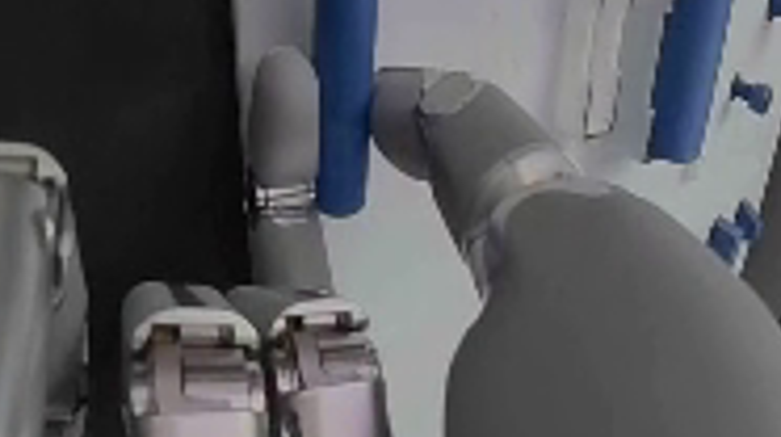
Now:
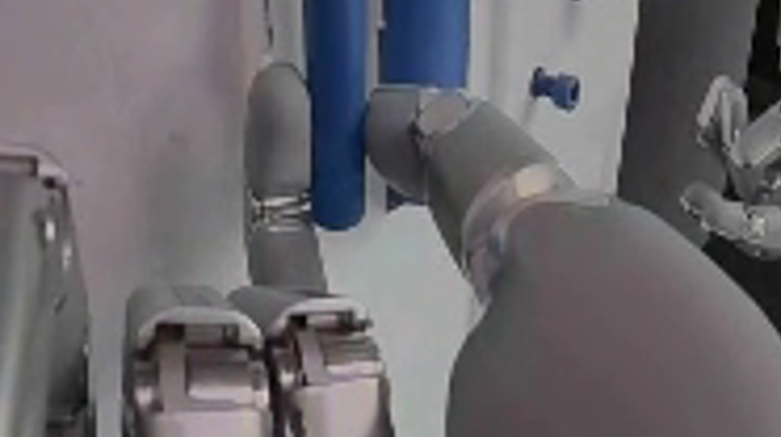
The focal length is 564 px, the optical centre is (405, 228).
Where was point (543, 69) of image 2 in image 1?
[741, 76]
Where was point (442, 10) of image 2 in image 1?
[712, 13]
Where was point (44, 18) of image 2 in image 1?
out of view
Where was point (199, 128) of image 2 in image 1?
[527, 58]
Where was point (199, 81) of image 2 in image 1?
[534, 20]
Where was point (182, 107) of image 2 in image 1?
[520, 37]
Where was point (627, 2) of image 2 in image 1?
out of view
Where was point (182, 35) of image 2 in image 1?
out of view
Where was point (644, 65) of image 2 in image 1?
out of view
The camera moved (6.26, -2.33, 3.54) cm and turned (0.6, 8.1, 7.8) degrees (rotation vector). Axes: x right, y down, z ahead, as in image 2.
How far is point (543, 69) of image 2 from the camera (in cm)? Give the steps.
Same point in image 1: (741, 76)
Lens distortion: too large to triangulate
Depth ≈ 24.7 cm
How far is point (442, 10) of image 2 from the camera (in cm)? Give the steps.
Same point in image 1: (712, 13)
Lens distortion: too large to triangulate
Depth ≈ 15.4 cm
